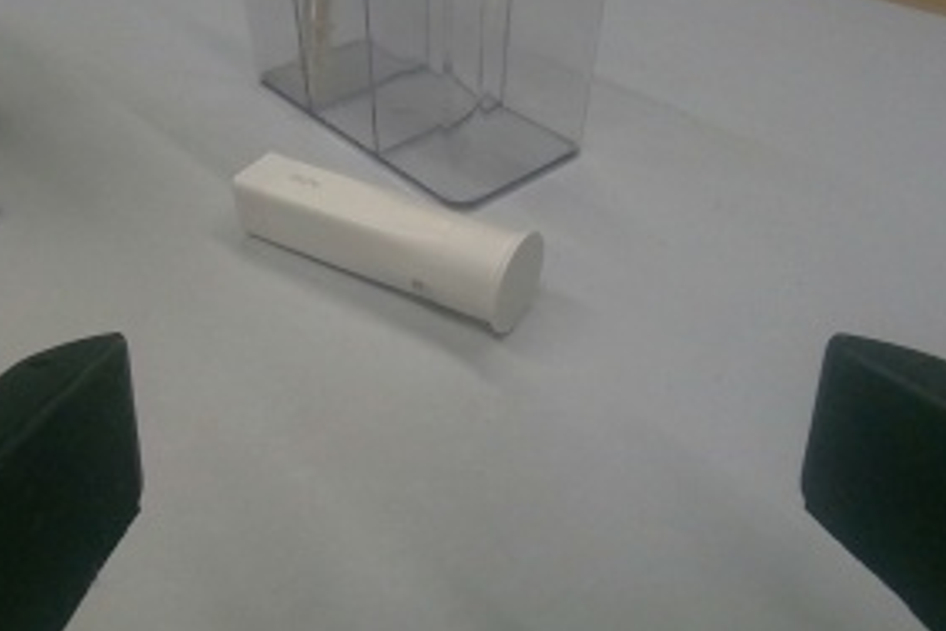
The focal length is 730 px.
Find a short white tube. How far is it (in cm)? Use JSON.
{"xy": [437, 256], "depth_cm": 18.0}
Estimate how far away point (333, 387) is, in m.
0.18
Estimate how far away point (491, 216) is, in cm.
22.6
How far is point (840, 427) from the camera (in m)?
0.09
